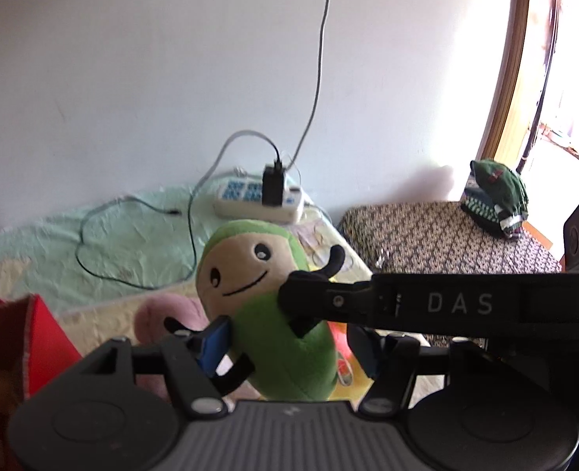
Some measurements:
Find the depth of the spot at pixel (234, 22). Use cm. 45.0 cm
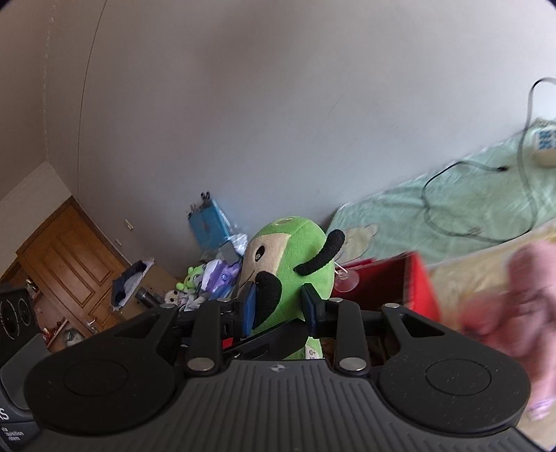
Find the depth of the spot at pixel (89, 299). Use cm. 195.7 cm
